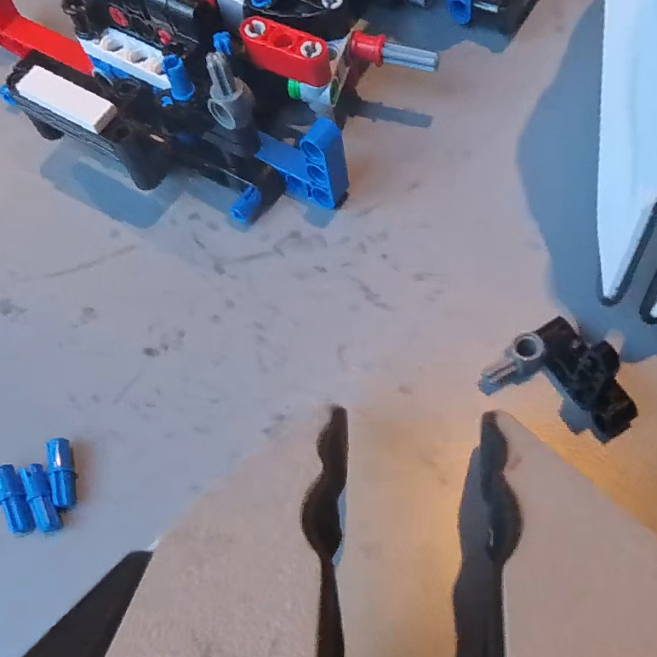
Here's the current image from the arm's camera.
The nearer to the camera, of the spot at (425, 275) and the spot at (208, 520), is the spot at (208, 520).
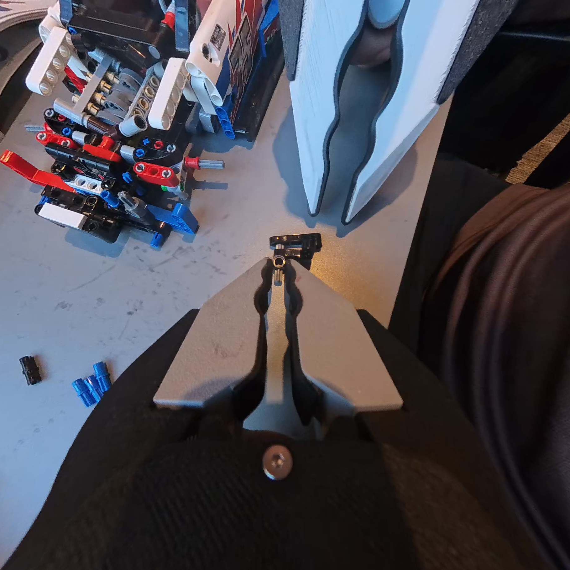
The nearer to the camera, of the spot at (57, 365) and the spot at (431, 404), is the spot at (431, 404).
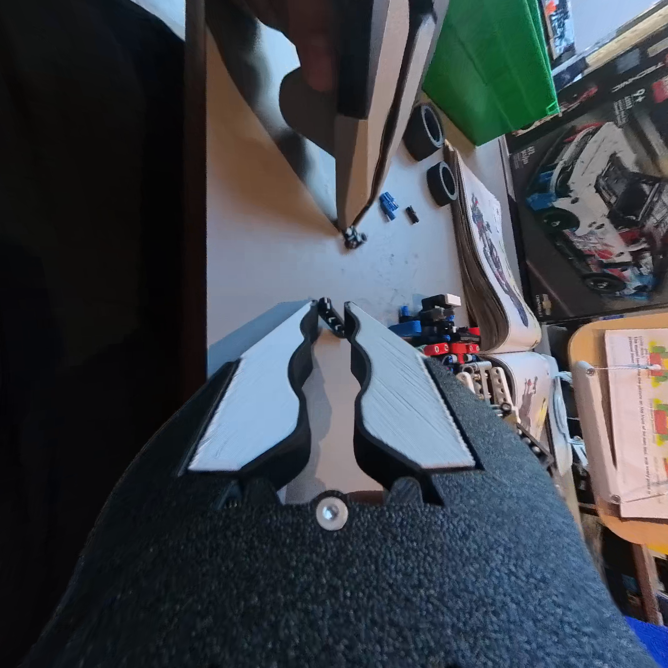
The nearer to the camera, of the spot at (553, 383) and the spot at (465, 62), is the spot at (465, 62).
